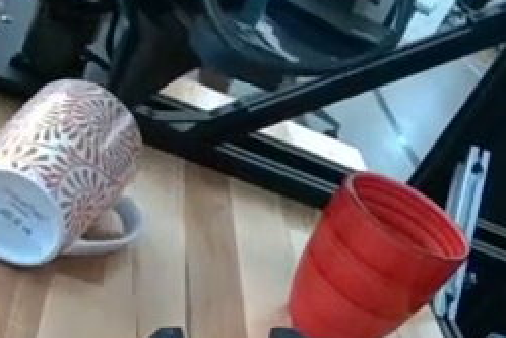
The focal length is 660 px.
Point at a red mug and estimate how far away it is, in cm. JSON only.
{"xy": [387, 249], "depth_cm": 38.9}
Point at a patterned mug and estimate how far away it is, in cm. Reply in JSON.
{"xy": [53, 174], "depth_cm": 34.6}
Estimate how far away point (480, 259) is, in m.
0.646
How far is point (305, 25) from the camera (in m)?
2.712
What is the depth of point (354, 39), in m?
2.671
